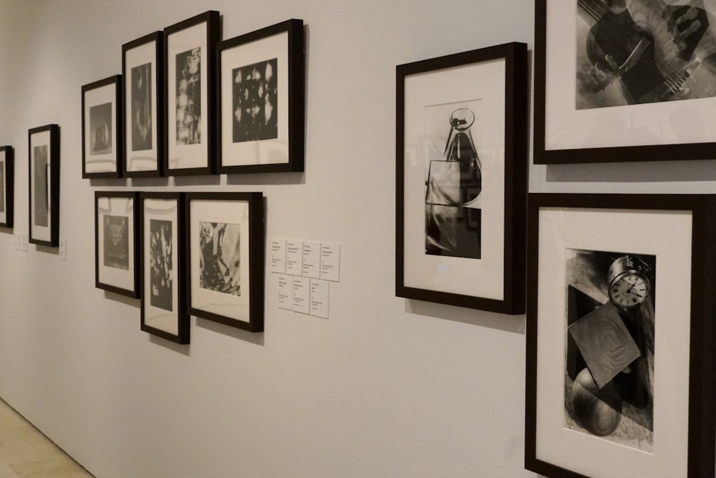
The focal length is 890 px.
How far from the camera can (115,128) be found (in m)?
4.34

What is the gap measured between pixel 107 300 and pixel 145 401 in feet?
2.28

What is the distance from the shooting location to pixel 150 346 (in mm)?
4124

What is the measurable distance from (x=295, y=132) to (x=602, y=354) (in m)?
1.43

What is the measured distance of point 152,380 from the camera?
13.5 ft

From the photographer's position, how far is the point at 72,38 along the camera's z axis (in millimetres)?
5089

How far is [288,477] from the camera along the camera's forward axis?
9.91ft

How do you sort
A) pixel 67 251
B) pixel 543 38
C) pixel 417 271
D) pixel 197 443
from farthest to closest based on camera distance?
1. pixel 67 251
2. pixel 197 443
3. pixel 417 271
4. pixel 543 38

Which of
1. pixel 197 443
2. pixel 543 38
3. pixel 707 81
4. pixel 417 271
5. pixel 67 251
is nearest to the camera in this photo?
pixel 707 81

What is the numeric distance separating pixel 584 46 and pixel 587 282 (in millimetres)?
485

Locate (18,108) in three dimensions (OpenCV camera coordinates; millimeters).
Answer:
(-2335, -898, 6206)

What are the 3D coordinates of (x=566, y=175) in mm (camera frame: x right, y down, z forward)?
(452, -136, 1895)

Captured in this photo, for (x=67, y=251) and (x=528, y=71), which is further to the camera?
(x=67, y=251)

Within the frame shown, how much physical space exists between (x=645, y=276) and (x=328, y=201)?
1290mm

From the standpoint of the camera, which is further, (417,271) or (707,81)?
(417,271)

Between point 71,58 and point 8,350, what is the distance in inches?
98.6

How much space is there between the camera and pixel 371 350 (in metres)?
2.58

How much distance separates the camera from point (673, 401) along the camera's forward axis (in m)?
1.63

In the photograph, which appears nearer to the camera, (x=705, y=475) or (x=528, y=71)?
(x=705, y=475)

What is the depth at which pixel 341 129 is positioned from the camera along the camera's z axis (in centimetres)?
270

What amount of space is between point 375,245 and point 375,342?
11.0 inches

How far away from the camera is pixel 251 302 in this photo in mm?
3160

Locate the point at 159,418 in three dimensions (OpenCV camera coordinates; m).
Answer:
(-0.89, 0.81, 4.03)
